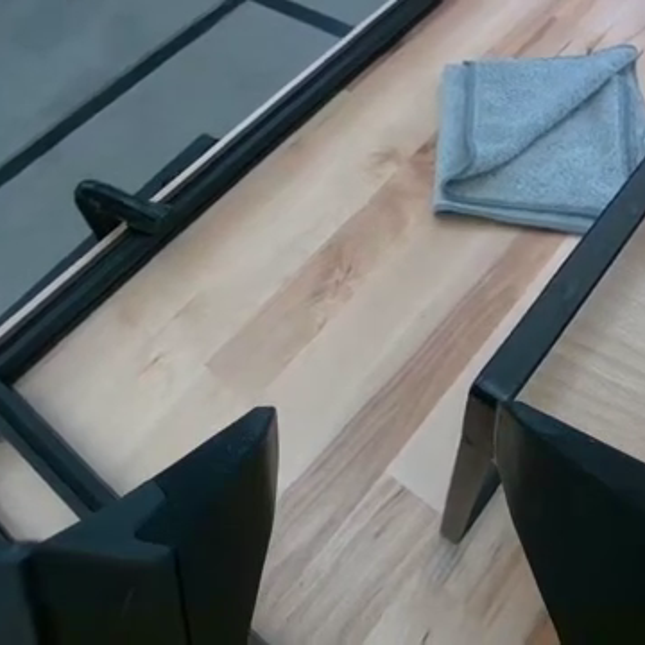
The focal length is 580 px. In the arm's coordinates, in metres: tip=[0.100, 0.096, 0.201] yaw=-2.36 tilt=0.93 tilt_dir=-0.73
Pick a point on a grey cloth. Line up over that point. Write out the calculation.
Grey cloth: at (545, 110)
Spot straight below the gripper: (388, 600)
Gap right in the image ≈ 0.137 m
Gap up in the image ≈ 0.328 m
Image right, in the arm's axes = (cos(yaw), sin(yaw)) = (cos(-2.36), sin(-2.36)) = (-0.710, -0.704)
Image up, in the arm's axes = (-sin(yaw), cos(yaw)) = (0.704, -0.710)
Move = gap right · image right + gap up · image up = 0.137 · (-0.710, -0.704) + 0.328 · (0.704, -0.710) = (0.134, -0.329) m
Target = tip + move = (0.100, 0.096) + (0.134, -0.329) = (0.234, -0.233) m
Length of the move = √(0.134² + (-0.329)²) = 0.355 m
Lined up to begin with (within 0.02 m)? 0.355 ≥ 0.02, so no
